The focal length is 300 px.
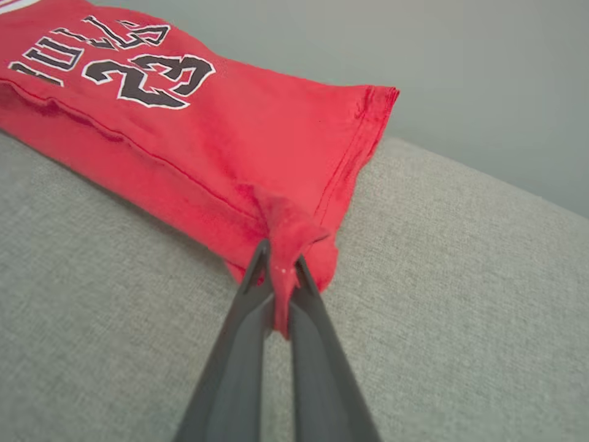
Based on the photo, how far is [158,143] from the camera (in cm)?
17.0

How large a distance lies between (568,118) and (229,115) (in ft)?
1.20

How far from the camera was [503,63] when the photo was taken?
32.0cm

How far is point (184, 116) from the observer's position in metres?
0.19

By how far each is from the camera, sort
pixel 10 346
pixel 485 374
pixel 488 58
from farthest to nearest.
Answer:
pixel 488 58, pixel 485 374, pixel 10 346

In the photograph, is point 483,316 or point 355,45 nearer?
point 483,316

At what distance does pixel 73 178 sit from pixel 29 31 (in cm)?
15.7

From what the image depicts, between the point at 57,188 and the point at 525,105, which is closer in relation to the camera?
the point at 57,188

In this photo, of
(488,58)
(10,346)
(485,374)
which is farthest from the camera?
(488,58)

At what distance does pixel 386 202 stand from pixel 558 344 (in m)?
0.12

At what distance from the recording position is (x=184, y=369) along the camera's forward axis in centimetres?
13.1

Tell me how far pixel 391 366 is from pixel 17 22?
369 millimetres

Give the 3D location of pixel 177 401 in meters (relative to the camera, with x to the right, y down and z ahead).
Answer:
(-0.050, 0.077, 0.125)

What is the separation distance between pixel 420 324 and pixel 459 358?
0.079 feet

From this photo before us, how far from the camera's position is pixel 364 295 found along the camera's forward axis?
0.17 metres

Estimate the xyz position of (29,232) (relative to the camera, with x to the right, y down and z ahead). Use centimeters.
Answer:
(-14.1, 0.6, 14.6)

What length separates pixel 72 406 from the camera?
4.56 inches

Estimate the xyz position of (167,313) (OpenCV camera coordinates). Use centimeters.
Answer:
(-6.1, 4.5, 14.2)

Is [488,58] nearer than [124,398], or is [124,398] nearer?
[124,398]

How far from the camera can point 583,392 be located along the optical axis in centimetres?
16.6

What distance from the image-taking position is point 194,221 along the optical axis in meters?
0.15

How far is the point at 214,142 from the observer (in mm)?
179

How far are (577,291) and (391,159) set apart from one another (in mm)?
148
